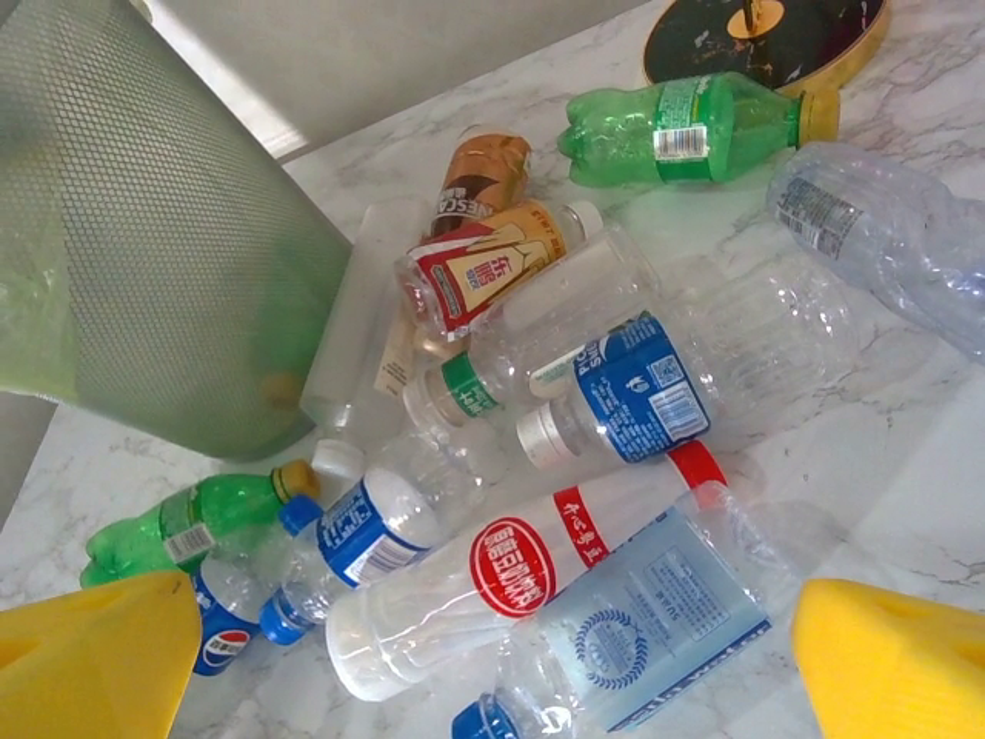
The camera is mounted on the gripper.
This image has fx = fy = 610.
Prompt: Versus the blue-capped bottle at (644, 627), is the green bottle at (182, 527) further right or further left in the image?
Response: Left

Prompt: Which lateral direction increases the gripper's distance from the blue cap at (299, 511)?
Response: Right

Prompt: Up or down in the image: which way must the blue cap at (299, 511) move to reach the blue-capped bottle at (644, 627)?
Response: Down

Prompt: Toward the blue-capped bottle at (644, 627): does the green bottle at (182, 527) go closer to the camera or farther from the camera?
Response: Closer

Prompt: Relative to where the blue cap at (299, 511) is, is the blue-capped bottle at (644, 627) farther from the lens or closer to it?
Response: Closer

